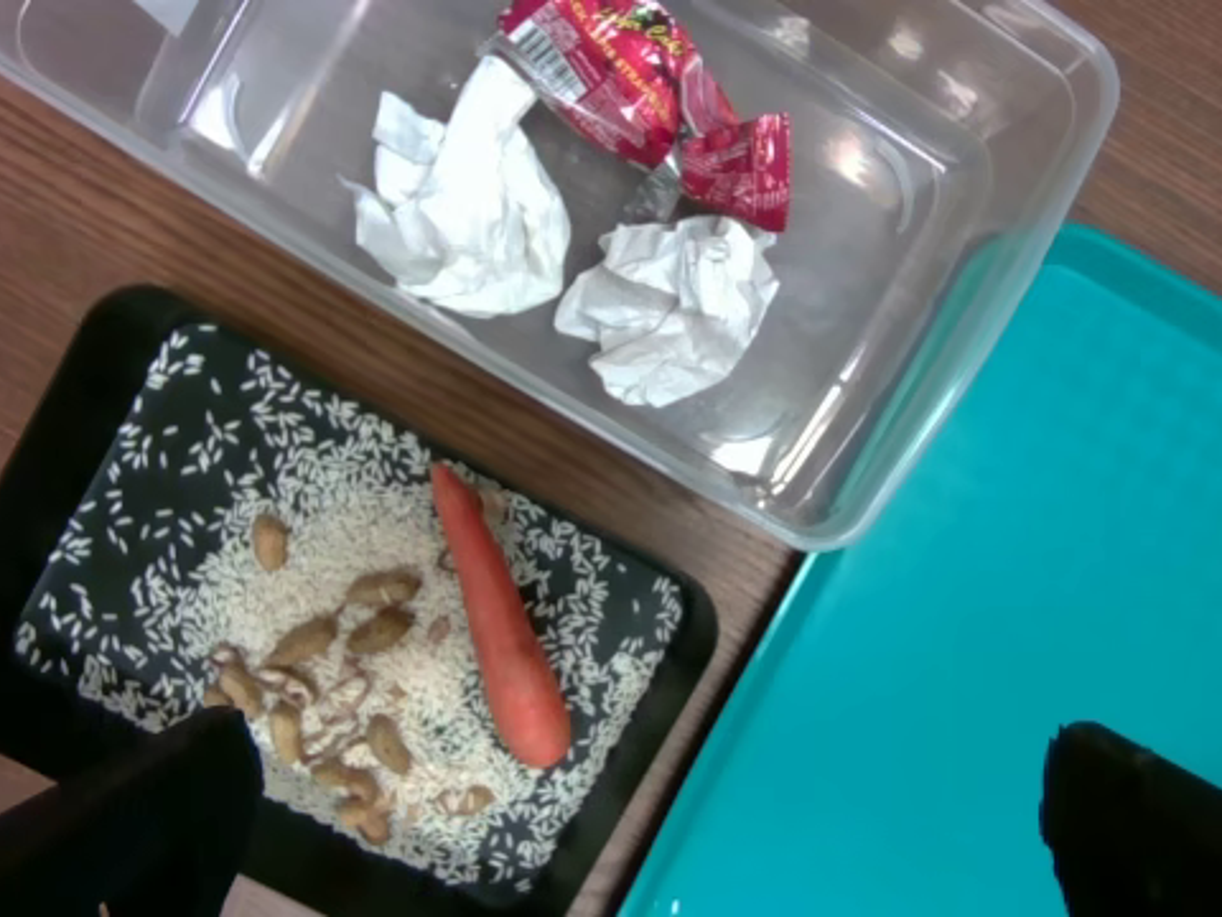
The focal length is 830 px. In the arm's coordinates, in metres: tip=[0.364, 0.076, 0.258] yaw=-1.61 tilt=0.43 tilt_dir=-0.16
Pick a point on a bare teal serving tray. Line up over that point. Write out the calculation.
Bare teal serving tray: at (1157, 561)
Going straight down, the gripper lands at: (617, 522)
Offset right in the image ≈ 0.242 m
Offset up in the image ≈ -0.017 m
Image right, in the arm's axes = (cos(yaw), sin(yaw)) = (cos(-1.61), sin(-1.61)) = (-0.039, -0.999)
Image up, in the arm's axes = (-sin(yaw), cos(yaw)) = (0.999, -0.039)
Move = offset right × image right + offset up × image up = 0.242 × (-0.039, -0.999) + (-0.017) × (0.999, -0.039) = (-0.026, -0.241) m
Goal = tip + move = (0.364, 0.076) + (-0.026, -0.241) = (0.338, -0.165) m
Length of the move = √((-0.026)² + (-0.241)²) = 0.242 m
Lined up already (within 0.02 m)? 0.242 ≥ 0.02, so no
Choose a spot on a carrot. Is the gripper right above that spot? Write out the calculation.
Carrot: at (525, 691)
Going straight down, the gripper lands at: (617, 522)
Offset right in the image ≈ -0.035 m
Offset up in the image ≈ -0.065 m
Image right, in the arm's axes = (cos(yaw), sin(yaw)) = (cos(-1.61), sin(-1.61)) = (-0.039, -0.999)
Image up, in the arm's axes = (-sin(yaw), cos(yaw)) = (0.999, -0.039)
Move = offset right × image right + offset up × image up = -0.035 × (-0.039, -0.999) + (-0.065) × (0.999, -0.039) = (-0.064, 0.038) m
Goal = tip + move = (0.364, 0.076) + (-0.064, 0.038) = (0.300, 0.114) m
Length of the move = √((-0.064)² + 0.038²) = 0.074 m
Lined up (within 0.02 m)? 0.074 ≥ 0.02, so no
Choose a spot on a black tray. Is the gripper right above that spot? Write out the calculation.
Black tray: at (8, 709)
Going straight down, the gripper lands at: (617, 522)
Offset right in the image ≈ -0.254 m
Offset up in the image ≈ -0.081 m
Image right, in the arm's axes = (cos(yaw), sin(yaw)) = (cos(-1.61), sin(-1.61)) = (-0.039, -0.999)
Image up, in the arm's axes = (-sin(yaw), cos(yaw)) = (0.999, -0.039)
Move = offset right × image right + offset up × image up = -0.254 × (-0.039, -0.999) + (-0.081) × (0.999, -0.039) = (-0.071, 0.257) m
Goal = tip + move = (0.364, 0.076) + (-0.071, 0.257) = (0.293, 0.333) m
Length of the move = √((-0.071)² + 0.257²) = 0.267 m
Lined up (within 0.02 m)? 0.267 ≥ 0.02, so no
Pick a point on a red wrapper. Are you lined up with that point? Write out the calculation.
Red wrapper: at (604, 52)
Going straight down, the gripper lands at: (617, 522)
Offset right in the image ≈ -0.007 m
Offset up in the image ≈ 0.184 m
Image right, in the arm's axes = (cos(yaw), sin(yaw)) = (cos(-1.61), sin(-1.61)) = (-0.039, -0.999)
Image up, in the arm's axes = (-sin(yaw), cos(yaw)) = (0.999, -0.039)
Move = offset right × image right + offset up × image up = -0.007 × (-0.039, -0.999) + 0.184 × (0.999, -0.039) = (0.184, 0.000) m
Goal = tip + move = (0.364, 0.076) + (0.184, 0.000) = (0.548, 0.076) m
Length of the move = √(0.184² + 0.000²) = 0.184 m
Lined up (within 0.02 m)? 0.184 ≥ 0.02, so no
